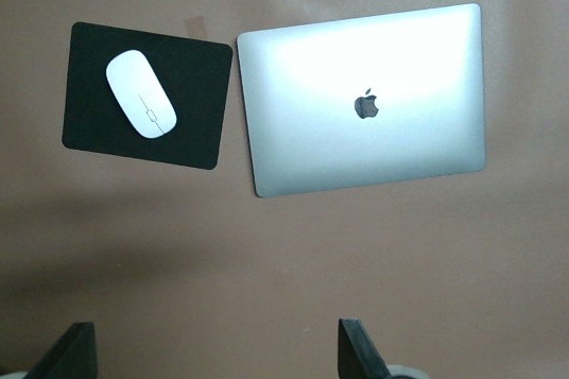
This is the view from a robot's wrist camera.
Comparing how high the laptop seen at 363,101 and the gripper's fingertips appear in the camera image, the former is higher.
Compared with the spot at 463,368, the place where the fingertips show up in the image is higher.
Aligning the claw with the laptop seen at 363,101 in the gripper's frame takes 160 mm right and 123 mm up.
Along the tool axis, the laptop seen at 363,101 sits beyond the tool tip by 371 mm.
